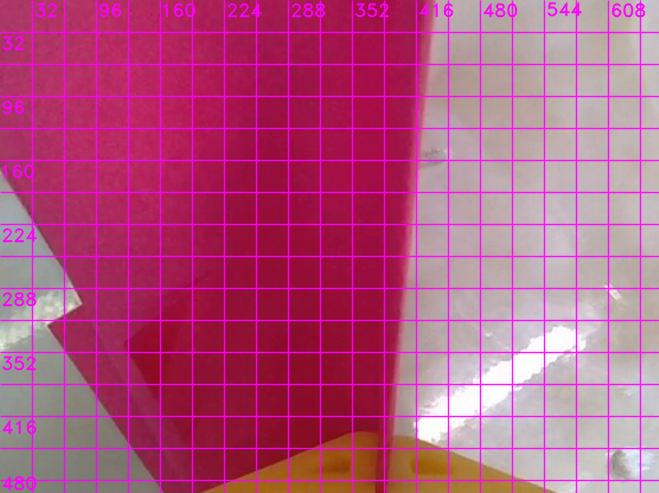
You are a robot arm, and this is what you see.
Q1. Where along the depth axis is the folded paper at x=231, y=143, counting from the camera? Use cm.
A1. The depth is 9.4 centimeters.

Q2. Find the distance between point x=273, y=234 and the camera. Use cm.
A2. I'd say 9.7 centimeters.

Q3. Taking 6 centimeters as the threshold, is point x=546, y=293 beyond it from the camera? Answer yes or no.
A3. Yes

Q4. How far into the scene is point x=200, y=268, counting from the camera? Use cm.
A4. Its depth is about 9.5 centimeters.

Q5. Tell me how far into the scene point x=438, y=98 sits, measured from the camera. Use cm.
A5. Close to 9.9 centimeters.

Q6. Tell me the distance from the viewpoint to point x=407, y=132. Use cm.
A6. It's roughly 9.9 centimeters from the lens.

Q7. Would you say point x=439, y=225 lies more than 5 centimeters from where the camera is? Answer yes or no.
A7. Yes

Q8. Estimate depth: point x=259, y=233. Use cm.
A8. 9.6 centimeters from the camera.

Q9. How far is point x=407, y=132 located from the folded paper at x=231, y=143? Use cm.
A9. Roughly 2.8 centimeters.

